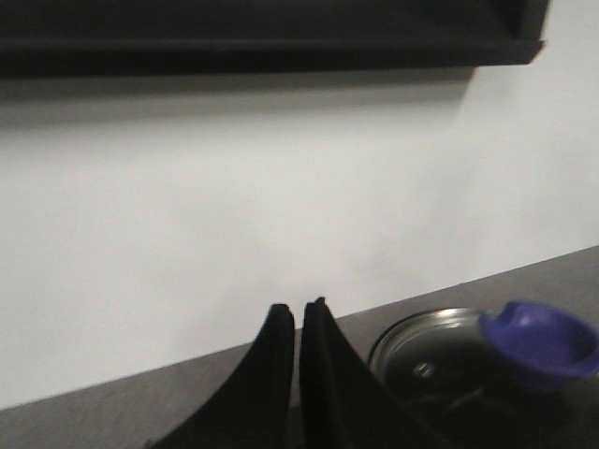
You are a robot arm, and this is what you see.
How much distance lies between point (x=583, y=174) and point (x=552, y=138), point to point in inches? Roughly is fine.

4

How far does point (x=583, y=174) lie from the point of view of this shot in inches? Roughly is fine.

26

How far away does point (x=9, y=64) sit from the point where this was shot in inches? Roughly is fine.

11

